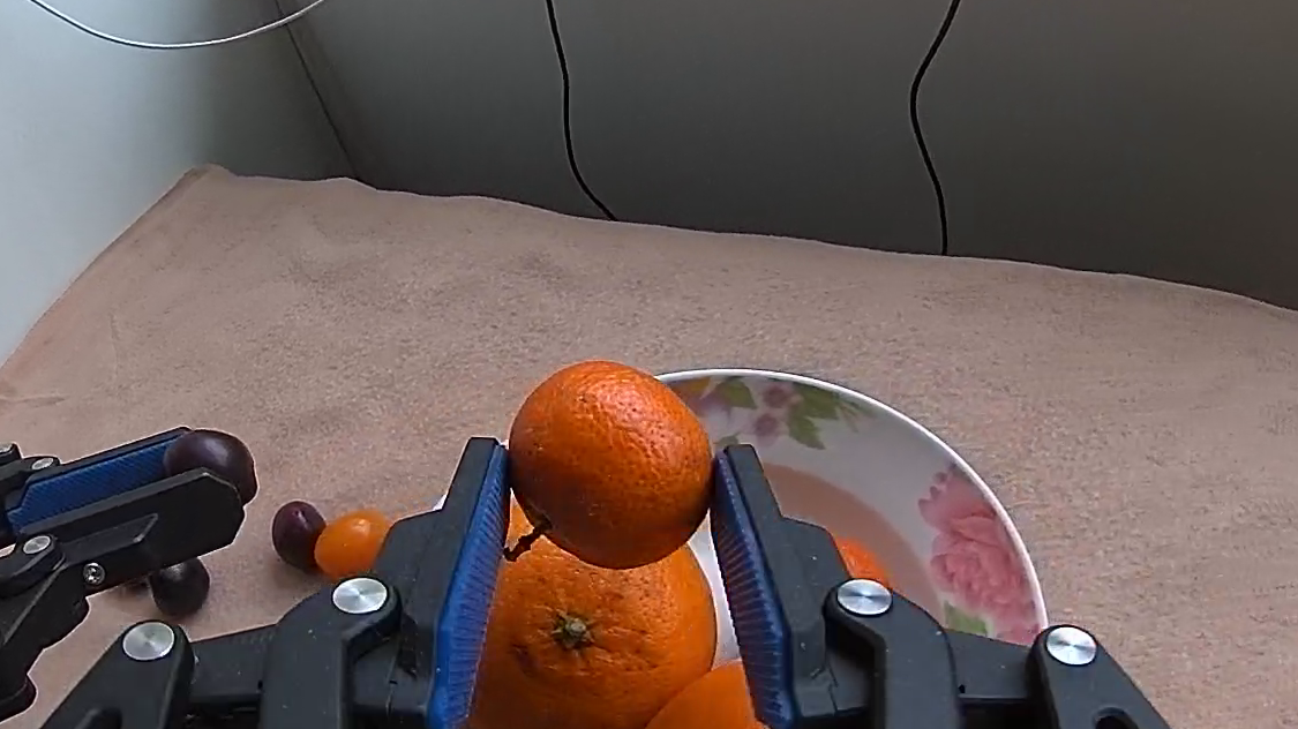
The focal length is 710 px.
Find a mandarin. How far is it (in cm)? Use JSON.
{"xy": [610, 460], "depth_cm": 10.7}
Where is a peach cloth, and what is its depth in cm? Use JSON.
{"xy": [830, 305], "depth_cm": 26.6}
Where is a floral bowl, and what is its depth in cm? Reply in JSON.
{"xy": [968, 535], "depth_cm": 16.3}
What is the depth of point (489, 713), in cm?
13.9
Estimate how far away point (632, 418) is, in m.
0.11
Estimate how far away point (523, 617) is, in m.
0.14
